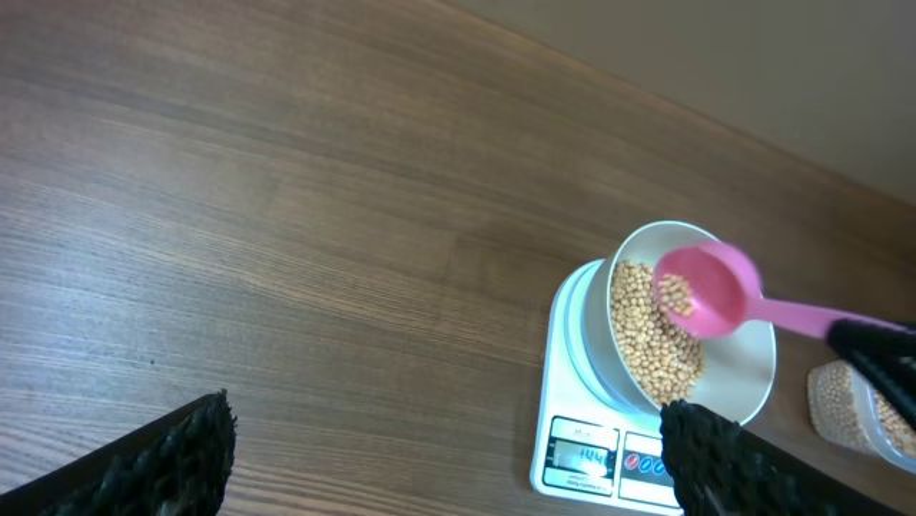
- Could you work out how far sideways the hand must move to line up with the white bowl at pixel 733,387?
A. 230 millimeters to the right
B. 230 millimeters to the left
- A. 230 millimeters to the right
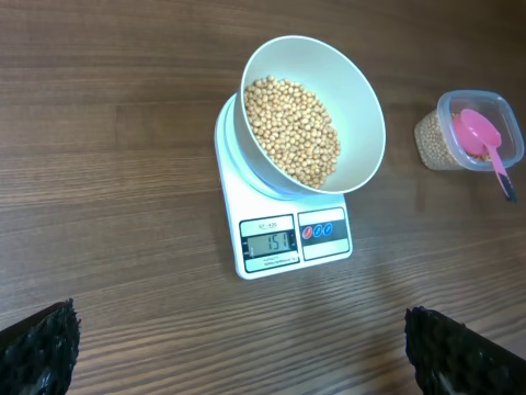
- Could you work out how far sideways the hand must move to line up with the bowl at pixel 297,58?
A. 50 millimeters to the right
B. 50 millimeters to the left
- A. 50 millimeters to the right
